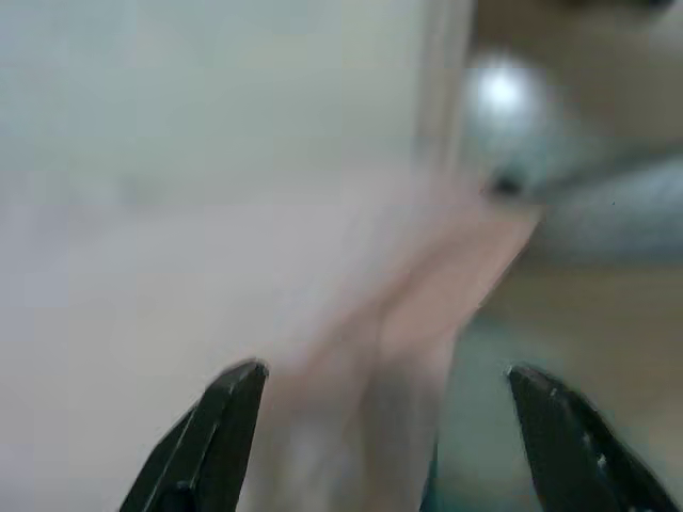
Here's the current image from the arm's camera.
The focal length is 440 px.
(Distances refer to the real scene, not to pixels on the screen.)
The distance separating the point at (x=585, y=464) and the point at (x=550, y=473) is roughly 14 mm.
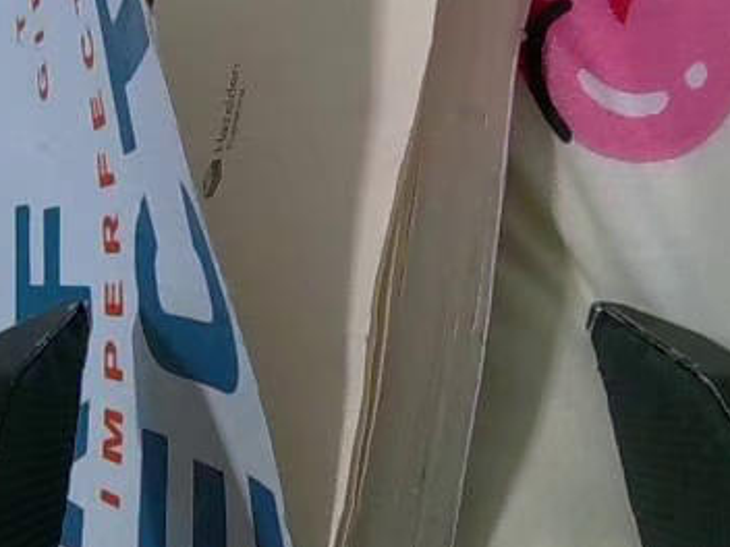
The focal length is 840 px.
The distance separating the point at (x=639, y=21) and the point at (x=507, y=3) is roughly 23 mm.
